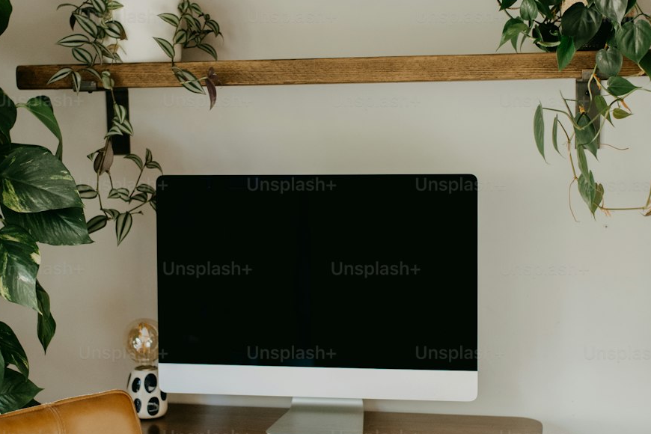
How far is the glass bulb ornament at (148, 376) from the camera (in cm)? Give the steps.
Endpoints: (137, 322), (151, 419)
Real span ≈ 22.9 cm
Apparent span = sqrt((151 - 137)^2 + (419 - 322)^2) = 98 px
Focal length ≈ 980 px
Distance = focal length * real span / apparent span = 980 * 22.9 / 98 = 229.0 cm
